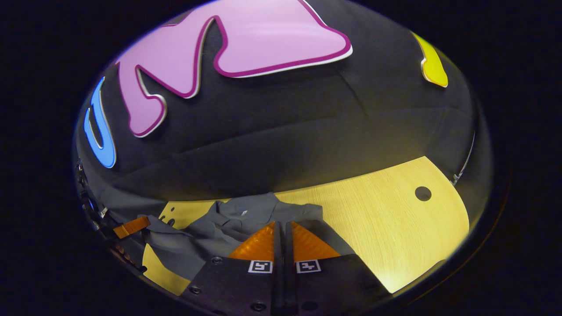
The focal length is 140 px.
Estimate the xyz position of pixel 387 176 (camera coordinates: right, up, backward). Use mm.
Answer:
(322, -52, -337)

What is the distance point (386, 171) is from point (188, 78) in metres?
0.526

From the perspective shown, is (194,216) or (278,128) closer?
(278,128)

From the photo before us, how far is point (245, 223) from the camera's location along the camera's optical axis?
0.343 metres

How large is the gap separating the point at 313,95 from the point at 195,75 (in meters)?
0.153

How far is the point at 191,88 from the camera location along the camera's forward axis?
12.4cm

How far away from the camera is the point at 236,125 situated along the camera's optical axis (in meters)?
0.191

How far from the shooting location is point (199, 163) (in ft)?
0.823

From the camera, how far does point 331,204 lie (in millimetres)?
337

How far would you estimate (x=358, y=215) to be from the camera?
27.9cm

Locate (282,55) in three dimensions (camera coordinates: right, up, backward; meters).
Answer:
(0.001, 0.131, -0.112)

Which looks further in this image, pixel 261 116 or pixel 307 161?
pixel 307 161

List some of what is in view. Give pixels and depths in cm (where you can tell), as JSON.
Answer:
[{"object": "garment", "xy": [228, 224], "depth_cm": 34.9}, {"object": "table", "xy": [395, 219]}]

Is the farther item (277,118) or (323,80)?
(277,118)

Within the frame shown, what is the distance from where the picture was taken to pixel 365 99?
0.546 ft

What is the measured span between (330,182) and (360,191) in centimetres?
9.4

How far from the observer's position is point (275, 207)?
14.16 inches

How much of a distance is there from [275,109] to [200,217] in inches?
18.97
